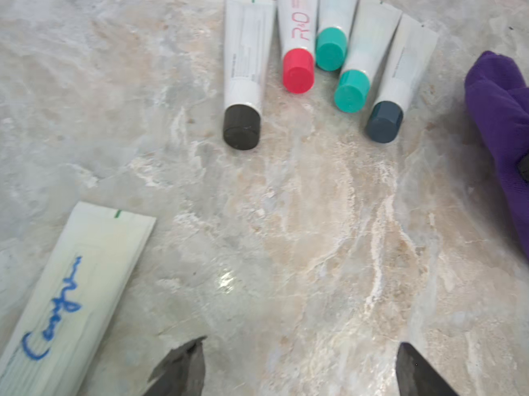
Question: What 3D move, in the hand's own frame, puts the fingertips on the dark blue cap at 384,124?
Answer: 6.6 cm right, 3.7 cm up, 16.1 cm forward

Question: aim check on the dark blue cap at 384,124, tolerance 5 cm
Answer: no

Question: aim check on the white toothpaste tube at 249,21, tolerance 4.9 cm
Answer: no

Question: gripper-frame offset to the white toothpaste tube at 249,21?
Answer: 4.9 cm left, 10.9 cm up, 22.6 cm forward

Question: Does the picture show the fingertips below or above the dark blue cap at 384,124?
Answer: below

